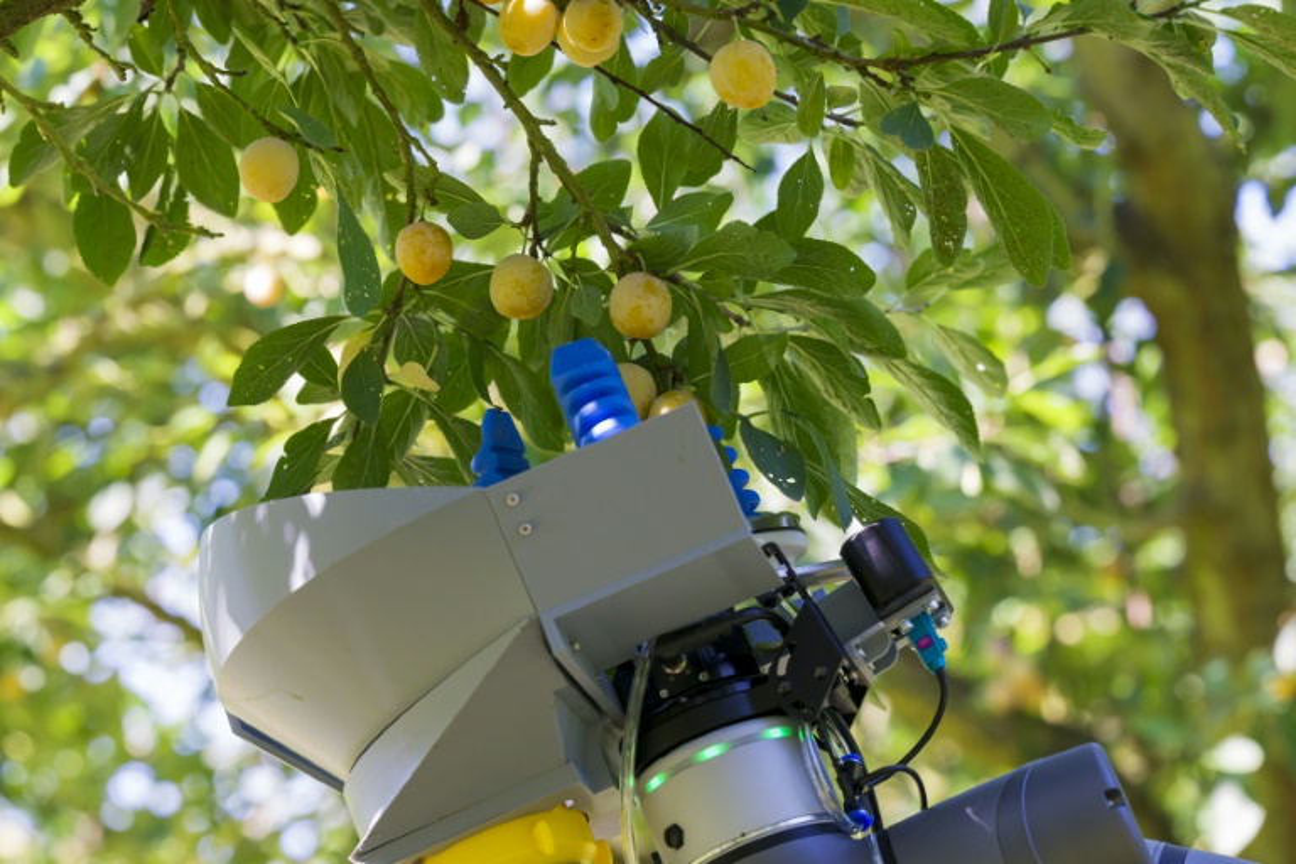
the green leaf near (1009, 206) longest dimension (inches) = 3.4
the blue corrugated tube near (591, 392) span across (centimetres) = 2.8
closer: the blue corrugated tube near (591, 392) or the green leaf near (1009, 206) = blue corrugated tube
